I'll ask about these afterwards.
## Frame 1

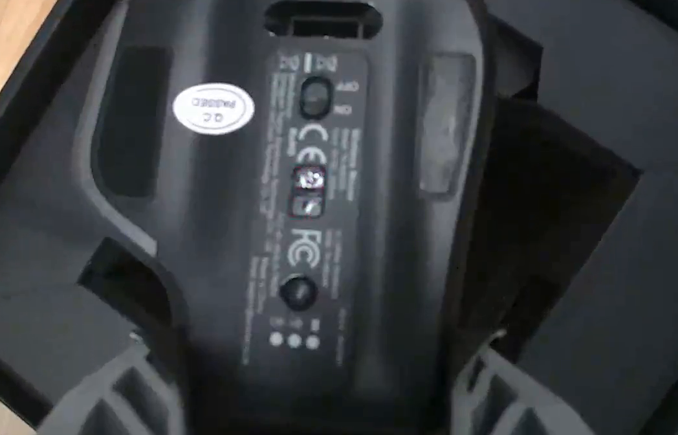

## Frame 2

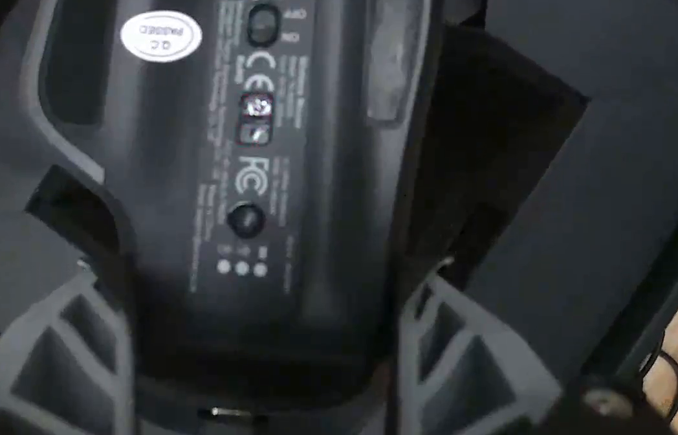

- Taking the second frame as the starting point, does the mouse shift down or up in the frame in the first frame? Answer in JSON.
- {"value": "down"}
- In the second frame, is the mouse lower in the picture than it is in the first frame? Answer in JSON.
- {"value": "no"}
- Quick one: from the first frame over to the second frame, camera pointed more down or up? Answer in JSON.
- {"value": "down"}
